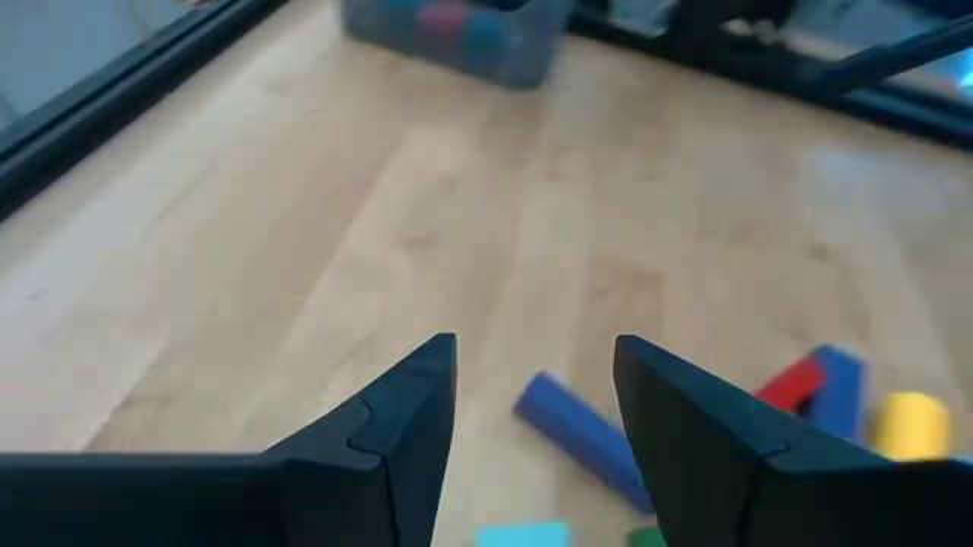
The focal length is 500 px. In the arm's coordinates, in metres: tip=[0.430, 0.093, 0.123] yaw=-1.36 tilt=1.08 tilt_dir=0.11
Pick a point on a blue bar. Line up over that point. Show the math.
Blue bar: pixel (586, 439)
Where the gripper would land: (462, 523)
Offset right in the picture ≈ 0.050 m
Offset up in the picture ≈ 0.031 m
Picture right, in the arm's axes = (cos(yaw), sin(yaw)) = (cos(-1.36), sin(-1.36)) = (0.209, -0.978)
Picture up, in the arm's axes = (-sin(yaw), cos(yaw)) = (0.978, 0.209)
Move = offset right × picture right + offset up × picture up = 0.050 × (0.209, -0.978) + 0.031 × (0.978, 0.209) = (0.041, -0.042) m
New position = tip + move = (0.430, 0.093) + (0.041, -0.042) = (0.471, 0.051) m
Length of the move = √(0.041² + (-0.042)²) = 0.059 m
Lined up before the move (within 0.02 m)? 0.059 ≥ 0.02, so no
